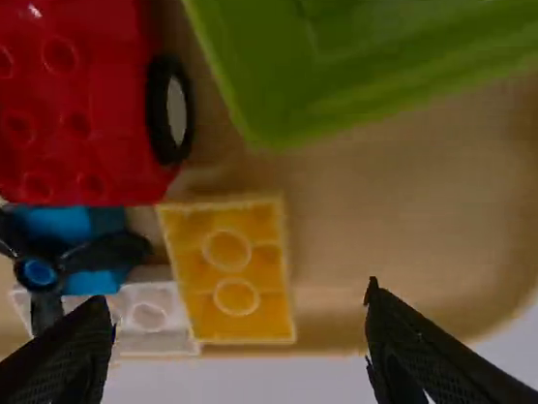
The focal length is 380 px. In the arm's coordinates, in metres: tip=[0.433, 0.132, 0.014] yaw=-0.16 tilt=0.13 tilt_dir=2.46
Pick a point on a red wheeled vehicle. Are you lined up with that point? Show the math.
Red wheeled vehicle: at (103, 113)
Where the gripper would land: (243, 283)
Offset right in the image ≈ -0.029 m
Offset up in the image ≈ 0.049 m
Image right, in the arm's axes = (cos(yaw), sin(yaw)) = (cos(-0.16), sin(-0.16)) = (0.987, -0.159)
Image up, in the arm's axes = (-sin(yaw), cos(yaw)) = (0.159, 0.987)
Move = offset right * image right + offset up * image up = -0.029 * (0.987, -0.159) + 0.049 * (0.159, 0.987) = (-0.021, 0.053) m
New position = tip + move = (0.433, 0.132) + (-0.021, 0.053) = (0.412, 0.185) m
Distance to move = sqrt((-0.021)^2 + 0.053^2) = 0.057 m
Lined up (within 0.02 m)? 0.057 >= 0.02, so no
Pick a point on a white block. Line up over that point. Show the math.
White block: at (151, 312)
Where the gripper would land: (243, 283)
Offset right in the image ≈ -0.034 m
Offset up in the image ≈ -0.025 m
Image right, in the arm's axes = (cos(yaw), sin(yaw)) = (cos(-0.16), sin(-0.16)) = (0.987, -0.159)
Image up, in the arm's axes = (-sin(yaw), cos(yaw)) = (0.159, 0.987)
Move = offset right * image right + offset up * image up = -0.034 * (0.987, -0.159) + (-0.025) * (0.159, 0.987) = (-0.038, -0.019) m
New position = tip + move = (0.433, 0.132) + (-0.038, -0.019) = (0.395, 0.113) m
Distance to move = sqrt((-0.038)^2 + (-0.019)^2) = 0.042 m
Lined up to begin with (within 0.02 m)? 0.042 >= 0.02, so no
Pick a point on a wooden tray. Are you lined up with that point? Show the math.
Wooden tray: at (403, 201)
Where the gripper would land: (243, 283)
Offset right in the image ≈ 0.046 m
Offset up in the image ≈ 0.018 m
Image right, in the arm's axes = (cos(yaw), sin(yaw)) = (cos(-0.16), sin(-0.16)) = (0.987, -0.159)
Image up, in the arm's axes = (-sin(yaw), cos(yaw)) = (0.159, 0.987)
Move = offset right * image right + offset up * image up = 0.046 * (0.987, -0.159) + 0.018 * (0.159, 0.987) = (0.048, 0.010) m
New position = tip + move = (0.433, 0.132) + (0.048, 0.010) = (0.481, 0.142) m
Distance to move = sqrt(0.048^2 + 0.010^2) = 0.049 m
Lined up (within 0.02 m)? 0.049 >= 0.02, so no
